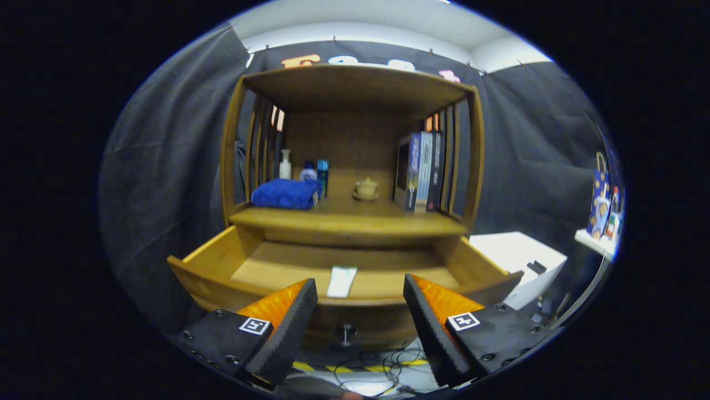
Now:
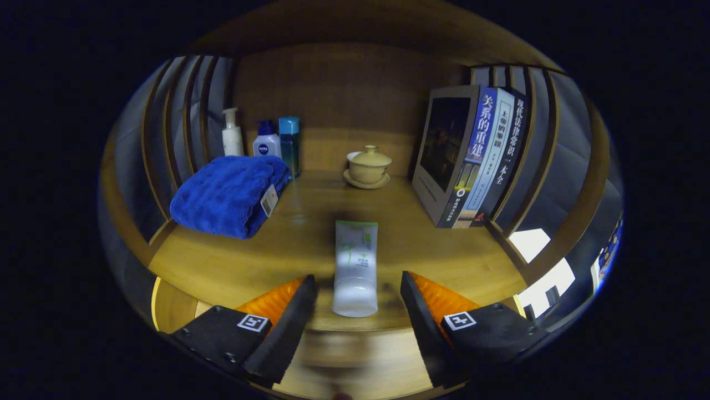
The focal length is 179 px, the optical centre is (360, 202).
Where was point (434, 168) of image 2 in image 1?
[401, 183]
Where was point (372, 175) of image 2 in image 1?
[369, 192]
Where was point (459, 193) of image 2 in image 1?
[411, 190]
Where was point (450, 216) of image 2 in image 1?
[410, 204]
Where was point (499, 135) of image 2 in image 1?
[425, 157]
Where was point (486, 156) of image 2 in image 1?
[420, 169]
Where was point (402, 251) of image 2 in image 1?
[382, 215]
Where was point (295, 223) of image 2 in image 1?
[329, 207]
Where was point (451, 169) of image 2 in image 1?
[406, 180]
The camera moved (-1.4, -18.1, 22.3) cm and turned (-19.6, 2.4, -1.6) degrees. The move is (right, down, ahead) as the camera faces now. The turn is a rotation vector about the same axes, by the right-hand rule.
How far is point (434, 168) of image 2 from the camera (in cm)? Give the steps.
In image 1: (401, 183)
Lens distortion: too large to triangulate
Depth by eye ≈ 28.8 cm
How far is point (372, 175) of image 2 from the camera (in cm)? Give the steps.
In image 1: (369, 192)
Lens distortion: small
Corrected for the turn = (369, 192) rotated by (19.6, -2.4, 1.6) degrees = (363, 127)
Disparity in y = 127 - 175 = -48 px
Pixels from centre = 127 - 202 = -75 px
Depth = (focal length × move down - pixels from centre × move ahead) / disparity = (179 × (-18.1) - (-75) × 22.3) / (-48) = (-3239.9 - (-1672.5)) / (-48) = -1567.4 / (-48) = 32.7 cm
